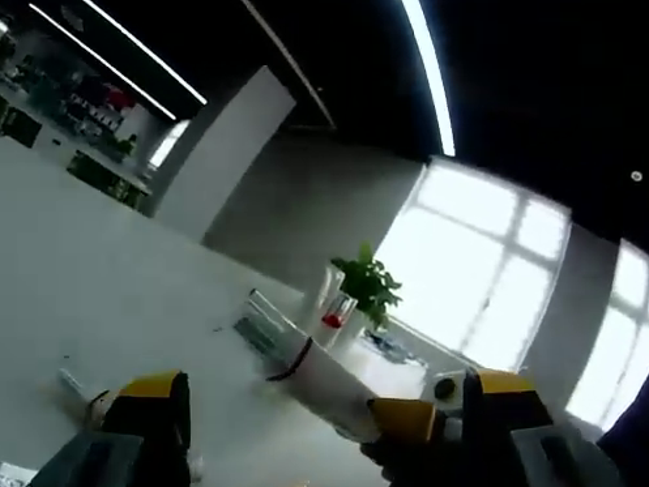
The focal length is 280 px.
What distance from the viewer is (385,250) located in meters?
2.695

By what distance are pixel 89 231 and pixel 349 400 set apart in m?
0.540

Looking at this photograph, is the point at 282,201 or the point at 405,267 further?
the point at 282,201

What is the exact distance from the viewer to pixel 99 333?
0.650 feet

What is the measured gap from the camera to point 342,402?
131 mm

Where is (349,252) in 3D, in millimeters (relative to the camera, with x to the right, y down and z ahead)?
(250, 92, 2776)

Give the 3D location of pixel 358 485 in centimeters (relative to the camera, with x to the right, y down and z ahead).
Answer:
(3.6, 24.9, 20.3)

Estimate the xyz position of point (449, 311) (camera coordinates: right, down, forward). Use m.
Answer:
(1.121, 0.603, 2.242)

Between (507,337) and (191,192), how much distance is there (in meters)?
3.319

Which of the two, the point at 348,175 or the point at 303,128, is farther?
the point at 303,128

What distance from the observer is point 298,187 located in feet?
11.084

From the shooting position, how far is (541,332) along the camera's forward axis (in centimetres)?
173.3

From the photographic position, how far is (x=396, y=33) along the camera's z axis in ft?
5.746

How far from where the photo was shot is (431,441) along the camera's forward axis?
0.447 feet

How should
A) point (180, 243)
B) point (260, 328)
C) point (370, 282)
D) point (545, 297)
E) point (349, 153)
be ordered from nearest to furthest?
point (260, 328) → point (180, 243) → point (370, 282) → point (545, 297) → point (349, 153)

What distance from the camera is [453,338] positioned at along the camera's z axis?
2146 millimetres

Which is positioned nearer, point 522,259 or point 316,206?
point 522,259

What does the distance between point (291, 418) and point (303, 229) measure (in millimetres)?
2841

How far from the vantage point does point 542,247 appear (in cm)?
202.2

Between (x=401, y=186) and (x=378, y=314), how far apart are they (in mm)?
2051

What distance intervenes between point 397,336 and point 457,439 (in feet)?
7.757

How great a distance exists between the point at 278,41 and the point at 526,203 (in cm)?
295.9

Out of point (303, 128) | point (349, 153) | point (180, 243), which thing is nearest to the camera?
point (180, 243)
